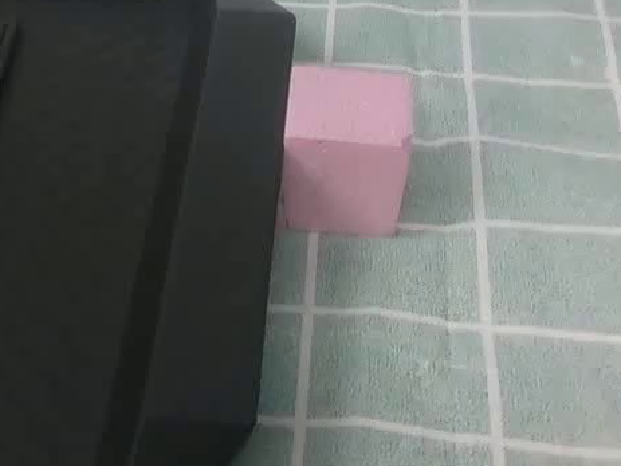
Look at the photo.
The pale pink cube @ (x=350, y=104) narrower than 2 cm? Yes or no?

No.

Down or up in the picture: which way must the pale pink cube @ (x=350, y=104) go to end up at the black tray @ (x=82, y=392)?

Down.

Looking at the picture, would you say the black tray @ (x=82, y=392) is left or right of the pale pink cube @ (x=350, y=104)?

Left.

